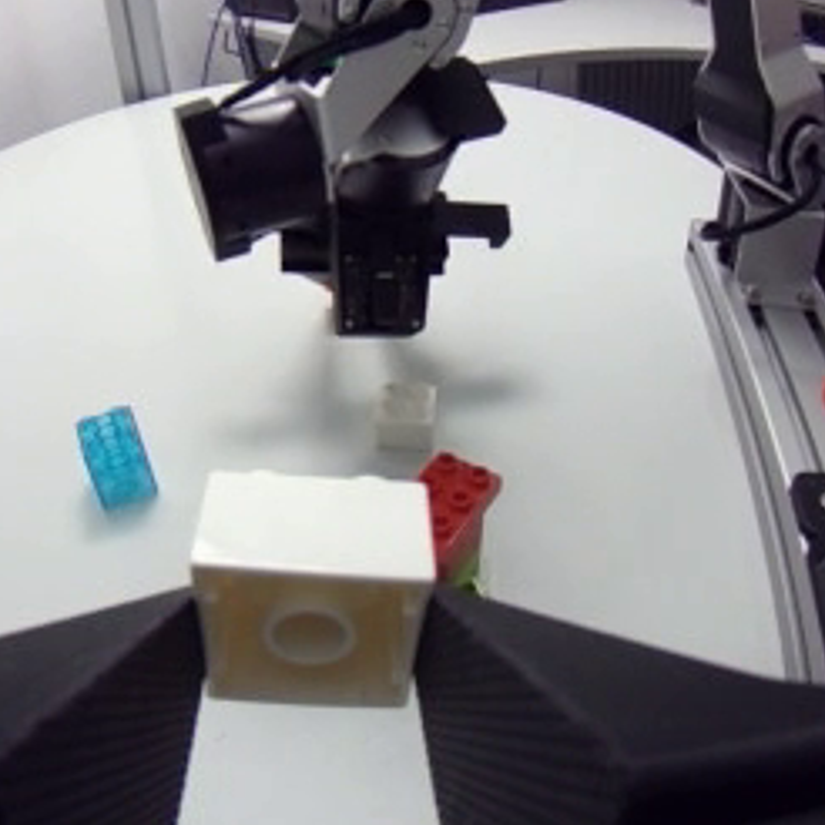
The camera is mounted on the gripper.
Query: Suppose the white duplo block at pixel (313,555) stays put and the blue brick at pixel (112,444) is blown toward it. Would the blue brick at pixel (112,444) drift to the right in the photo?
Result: yes
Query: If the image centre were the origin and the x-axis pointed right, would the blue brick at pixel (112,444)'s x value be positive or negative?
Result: negative
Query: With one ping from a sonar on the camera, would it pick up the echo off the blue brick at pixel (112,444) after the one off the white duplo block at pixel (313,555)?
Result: yes
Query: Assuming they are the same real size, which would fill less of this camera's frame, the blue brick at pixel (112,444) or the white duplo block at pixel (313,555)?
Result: the blue brick
